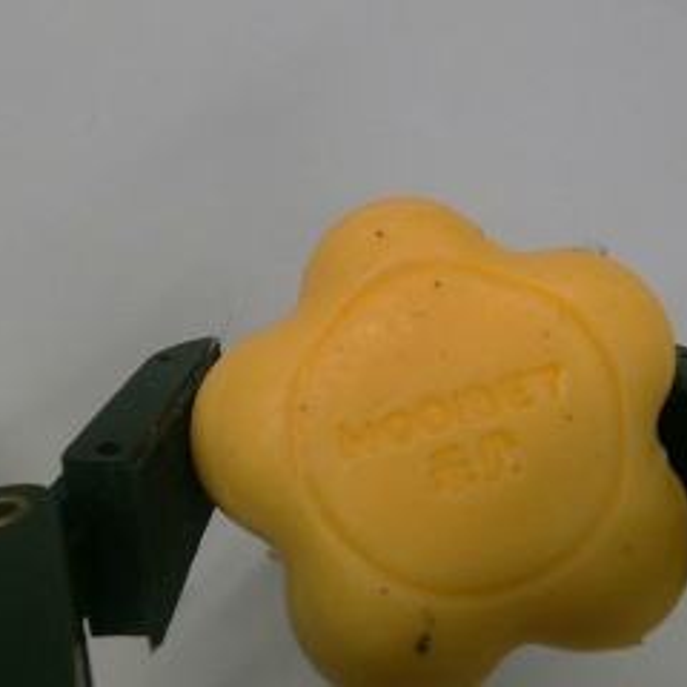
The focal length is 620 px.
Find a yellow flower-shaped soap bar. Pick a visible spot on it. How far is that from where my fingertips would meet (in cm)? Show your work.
Where the fingertips would meet: pixel (411, 379), depth ≈ 11.2 cm
Yellow flower-shaped soap bar: pixel (427, 450), depth ≈ 6.7 cm
Ahead = object depth − fingertip depth = 6.7 − 11.2 = -4.5 cm
Right of the fingertips ≈ -0.3 cm
Down from the fingertips ≈ 0.5 cm
Total distance = √(ahead² + right² + down²) = √((-4.5)² + (-0.3)² + 0.5²) = 4.5 cm
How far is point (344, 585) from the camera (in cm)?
6.6
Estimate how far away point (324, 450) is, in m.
0.067
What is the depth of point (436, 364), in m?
0.067
